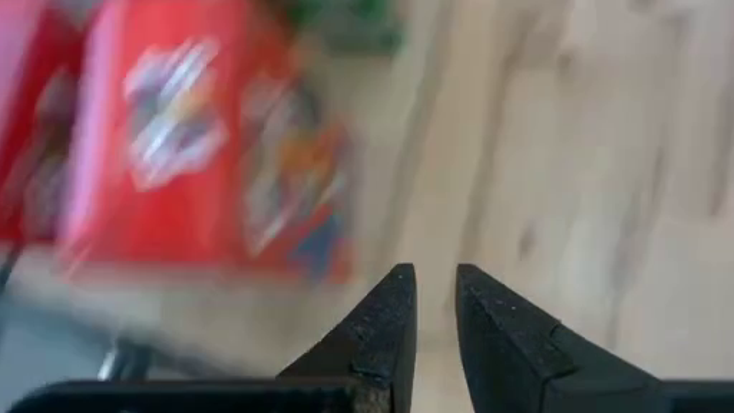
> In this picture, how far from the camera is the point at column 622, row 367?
I'd say 5.9 centimeters.
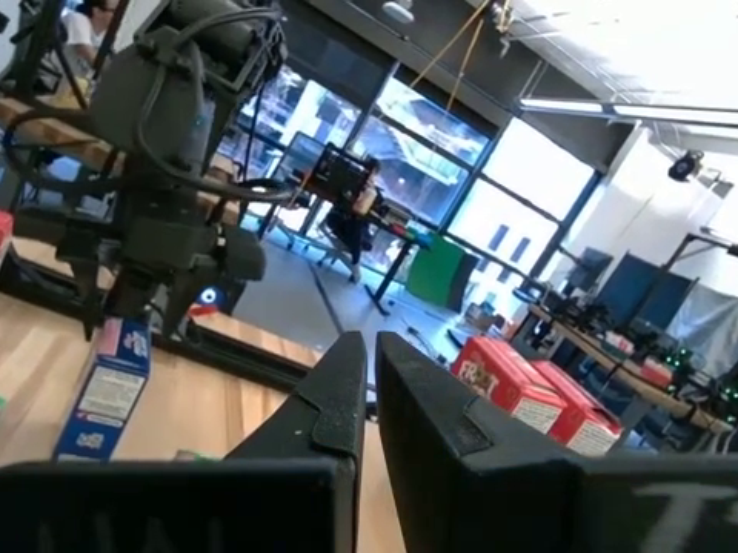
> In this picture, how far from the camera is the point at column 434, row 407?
I'd say 7.3 centimeters.
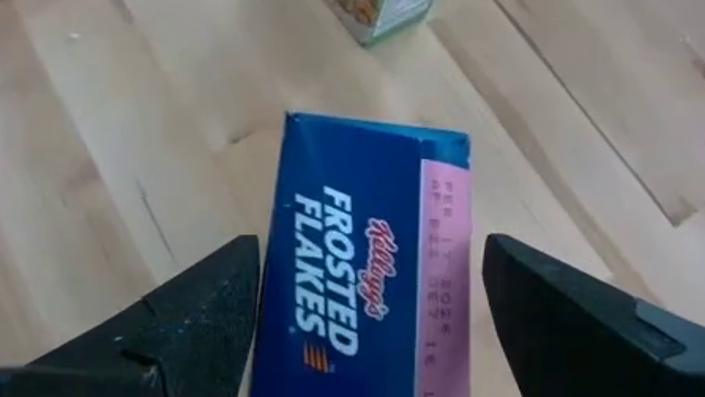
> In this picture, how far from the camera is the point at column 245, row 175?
I'd say 23.1 centimeters.
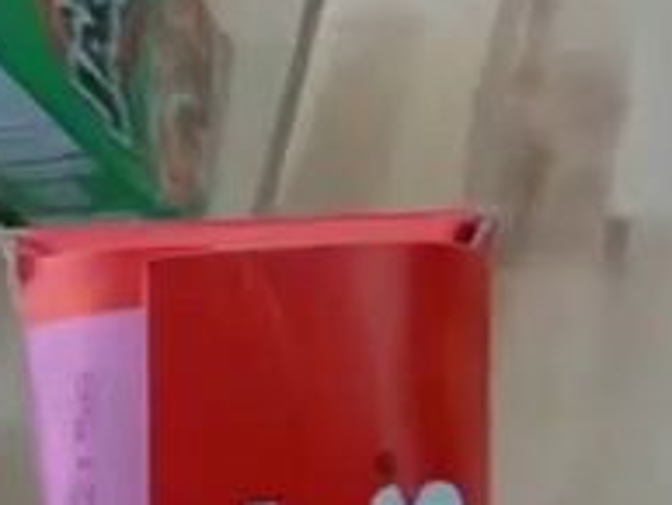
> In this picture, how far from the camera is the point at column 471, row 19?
I'd say 51.1 centimeters.
